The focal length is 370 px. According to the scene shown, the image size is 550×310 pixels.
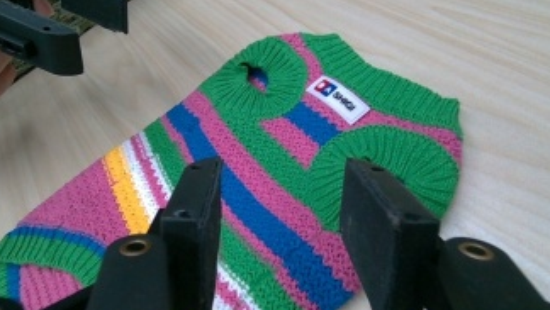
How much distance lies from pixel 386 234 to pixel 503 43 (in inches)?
7.33

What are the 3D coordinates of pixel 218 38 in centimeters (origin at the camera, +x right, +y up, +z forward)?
(-4.5, 9.1, 28.5)

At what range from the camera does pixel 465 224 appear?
0.165m

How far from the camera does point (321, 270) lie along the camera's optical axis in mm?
157

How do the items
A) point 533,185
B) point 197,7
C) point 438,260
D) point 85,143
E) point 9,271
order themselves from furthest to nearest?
point 197,7
point 85,143
point 9,271
point 533,185
point 438,260

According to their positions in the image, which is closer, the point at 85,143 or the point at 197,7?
the point at 85,143

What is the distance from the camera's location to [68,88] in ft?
0.998

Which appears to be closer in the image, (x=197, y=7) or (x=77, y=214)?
(x=77, y=214)

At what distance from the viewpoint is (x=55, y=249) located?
0.664 feet

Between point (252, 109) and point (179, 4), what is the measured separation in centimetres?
17.2

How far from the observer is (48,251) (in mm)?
203

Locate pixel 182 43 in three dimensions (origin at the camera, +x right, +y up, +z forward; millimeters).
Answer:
(-75, 91, 294)

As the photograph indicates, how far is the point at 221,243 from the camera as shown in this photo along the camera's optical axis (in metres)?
0.179

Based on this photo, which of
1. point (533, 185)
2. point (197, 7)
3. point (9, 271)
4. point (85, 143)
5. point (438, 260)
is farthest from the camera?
point (197, 7)

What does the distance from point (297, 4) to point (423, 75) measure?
11.7 centimetres

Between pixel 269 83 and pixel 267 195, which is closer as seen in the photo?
pixel 267 195

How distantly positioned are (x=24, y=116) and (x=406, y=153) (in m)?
0.305

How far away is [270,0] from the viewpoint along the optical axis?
11.56 inches

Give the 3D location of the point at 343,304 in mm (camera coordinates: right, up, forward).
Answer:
(28, -62, 155)

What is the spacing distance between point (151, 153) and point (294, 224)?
0.105 metres

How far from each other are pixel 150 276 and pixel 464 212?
0.495 ft

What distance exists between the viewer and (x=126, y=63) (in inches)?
11.85

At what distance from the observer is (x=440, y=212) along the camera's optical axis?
0.159 metres
